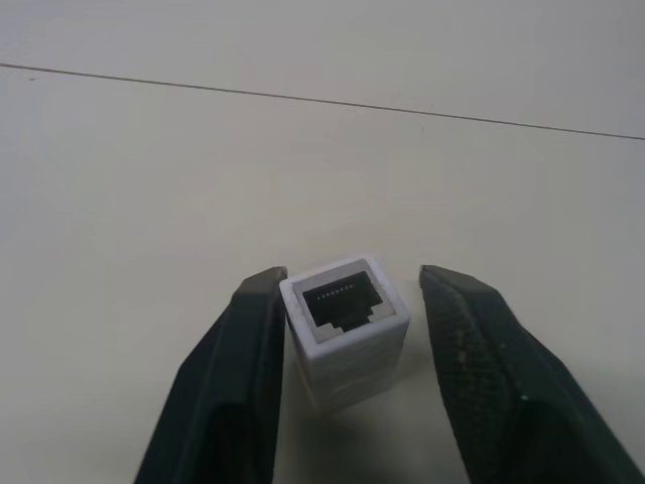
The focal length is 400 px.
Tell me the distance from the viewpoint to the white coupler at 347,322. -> ~7.9 cm
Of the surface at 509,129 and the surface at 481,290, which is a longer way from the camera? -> the surface at 509,129
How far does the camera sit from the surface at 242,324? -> ~7.5 cm
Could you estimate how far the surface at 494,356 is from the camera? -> ~6.6 cm
